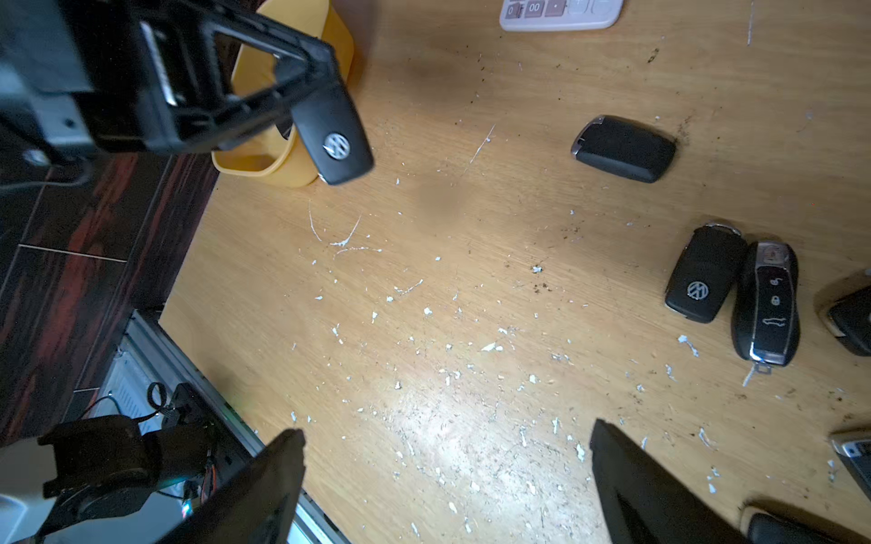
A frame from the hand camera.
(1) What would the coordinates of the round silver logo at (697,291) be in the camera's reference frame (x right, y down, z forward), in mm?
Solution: (183, 15, 217)
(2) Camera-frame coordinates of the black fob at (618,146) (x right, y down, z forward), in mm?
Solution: (148, -96, 255)
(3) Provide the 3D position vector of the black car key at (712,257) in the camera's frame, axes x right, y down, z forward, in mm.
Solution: (193, -8, 216)
